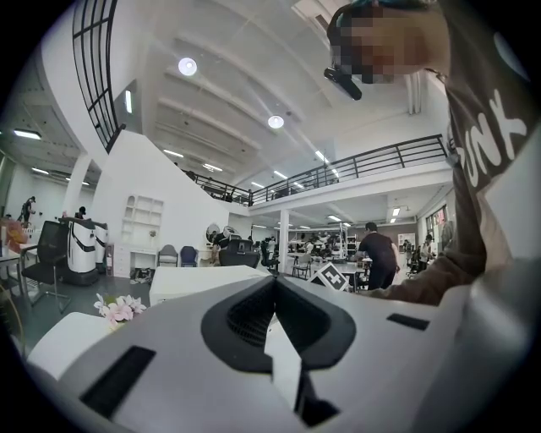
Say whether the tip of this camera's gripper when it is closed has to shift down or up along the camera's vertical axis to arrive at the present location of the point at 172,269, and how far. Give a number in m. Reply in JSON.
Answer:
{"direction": "down", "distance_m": 0.184}

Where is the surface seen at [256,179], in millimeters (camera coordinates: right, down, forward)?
(-990, -2383, 8258)

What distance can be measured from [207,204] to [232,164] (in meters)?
4.808

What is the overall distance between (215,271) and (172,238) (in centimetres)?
348.8

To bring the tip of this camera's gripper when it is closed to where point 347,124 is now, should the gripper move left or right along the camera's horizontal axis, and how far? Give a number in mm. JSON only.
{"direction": "right", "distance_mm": 2998}

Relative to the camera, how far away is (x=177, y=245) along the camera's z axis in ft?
10.003

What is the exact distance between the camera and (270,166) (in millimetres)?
6976

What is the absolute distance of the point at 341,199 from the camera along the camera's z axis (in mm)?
3367

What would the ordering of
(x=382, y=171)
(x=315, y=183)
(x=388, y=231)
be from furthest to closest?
(x=388, y=231), (x=315, y=183), (x=382, y=171)

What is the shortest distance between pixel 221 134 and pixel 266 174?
11.355 ft

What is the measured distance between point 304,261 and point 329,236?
111.6 cm

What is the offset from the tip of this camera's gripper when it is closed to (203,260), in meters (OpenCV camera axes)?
(-1.974, 1.261, 3.201)

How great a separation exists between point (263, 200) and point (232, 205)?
61.21 inches

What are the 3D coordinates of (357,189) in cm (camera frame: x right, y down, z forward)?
(232.5, -72.0, 304.6)

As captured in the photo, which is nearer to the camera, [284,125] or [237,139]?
[284,125]

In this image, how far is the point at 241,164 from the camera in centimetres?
767.7

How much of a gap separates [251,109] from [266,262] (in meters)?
6.122

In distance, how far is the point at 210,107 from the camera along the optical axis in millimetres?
4209

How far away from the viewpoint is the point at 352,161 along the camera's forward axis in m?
3.549

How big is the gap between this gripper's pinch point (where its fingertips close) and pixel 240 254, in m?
1.541

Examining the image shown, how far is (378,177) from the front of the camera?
8.405 feet

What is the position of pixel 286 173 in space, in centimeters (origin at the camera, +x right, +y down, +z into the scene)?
(91.5, -260.3, 769.0)

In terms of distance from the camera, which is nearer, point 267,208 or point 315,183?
point 315,183

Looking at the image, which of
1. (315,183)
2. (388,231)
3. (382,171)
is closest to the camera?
(382,171)

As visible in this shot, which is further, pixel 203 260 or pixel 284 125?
pixel 284 125

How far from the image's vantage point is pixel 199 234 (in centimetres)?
361.0

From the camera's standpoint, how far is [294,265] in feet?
12.355
